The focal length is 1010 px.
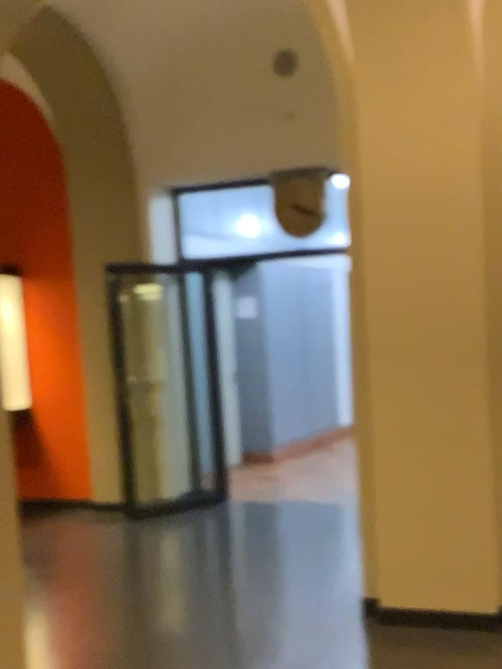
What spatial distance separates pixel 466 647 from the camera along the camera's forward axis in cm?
430

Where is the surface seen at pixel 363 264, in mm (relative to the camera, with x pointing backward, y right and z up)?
(-4702, 521, 326)

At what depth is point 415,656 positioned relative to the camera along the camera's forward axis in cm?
423

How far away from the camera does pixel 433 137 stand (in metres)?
4.55

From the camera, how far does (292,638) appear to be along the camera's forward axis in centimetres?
458

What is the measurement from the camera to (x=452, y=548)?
4.63 meters

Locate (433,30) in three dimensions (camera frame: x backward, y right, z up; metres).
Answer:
(-4.44, 0.79, 1.31)

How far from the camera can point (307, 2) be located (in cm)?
464

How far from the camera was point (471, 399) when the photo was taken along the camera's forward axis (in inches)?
182

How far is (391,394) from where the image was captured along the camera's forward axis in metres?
4.64

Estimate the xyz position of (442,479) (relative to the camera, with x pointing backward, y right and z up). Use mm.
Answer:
(-4631, 892, -672)

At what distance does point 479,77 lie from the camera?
14.9 feet
